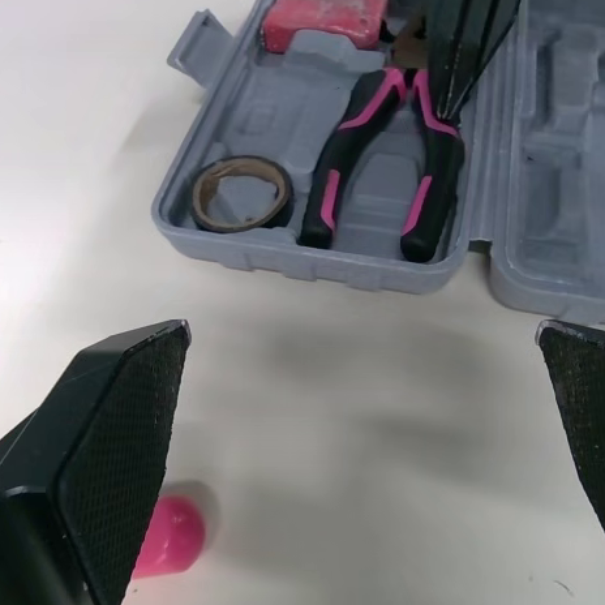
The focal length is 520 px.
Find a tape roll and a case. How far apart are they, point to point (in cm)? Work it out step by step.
Tape roll: pixel (262, 168), depth ≈ 21.8 cm
Case: pixel (561, 181), depth ≈ 20.9 cm
Gap in the image plane ≈ 12.3 cm
Depth gap = 21.8 - 20.9 = 0.9 cm
Distance = √(gap in the image plane² + depth gap²) = √(12.3² + 0.9²) = 12.3 cm
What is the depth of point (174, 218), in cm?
20.6
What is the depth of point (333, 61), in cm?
25.3
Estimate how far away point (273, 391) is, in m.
0.176
